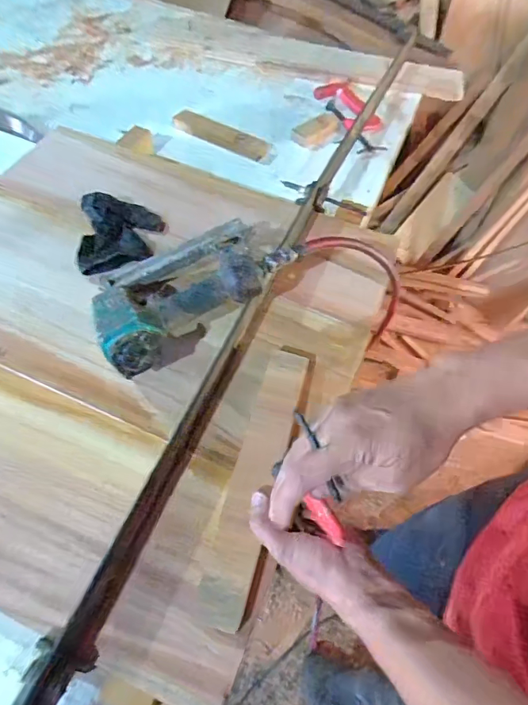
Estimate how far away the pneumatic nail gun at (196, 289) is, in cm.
55.9
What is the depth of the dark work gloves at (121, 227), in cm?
64.1
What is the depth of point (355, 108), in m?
0.96
